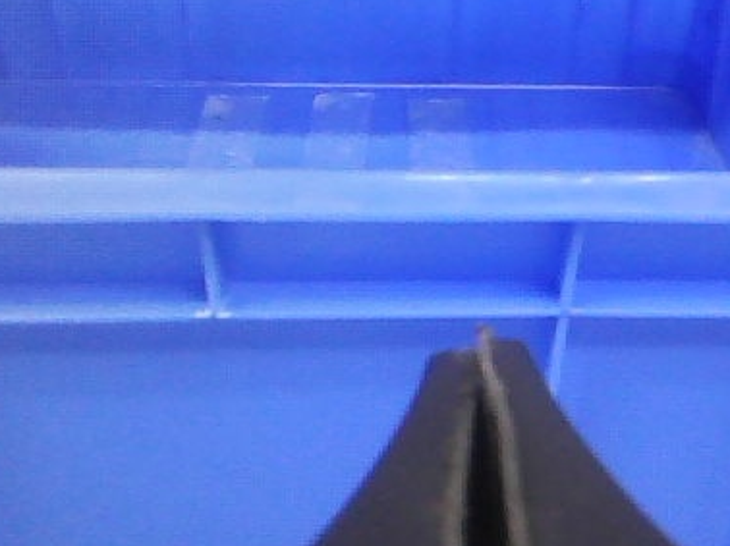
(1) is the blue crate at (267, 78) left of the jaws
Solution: yep
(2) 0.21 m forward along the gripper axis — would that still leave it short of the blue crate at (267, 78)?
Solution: yep
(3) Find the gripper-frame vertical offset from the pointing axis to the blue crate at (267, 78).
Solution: down: 0.061 m
